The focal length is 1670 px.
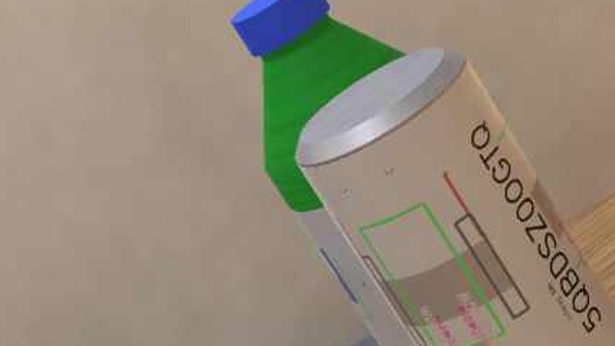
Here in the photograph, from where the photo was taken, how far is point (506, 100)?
65.4cm

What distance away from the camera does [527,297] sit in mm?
439

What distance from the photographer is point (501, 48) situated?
64.8 centimetres

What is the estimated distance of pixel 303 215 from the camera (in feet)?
1.792

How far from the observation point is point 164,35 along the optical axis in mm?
644
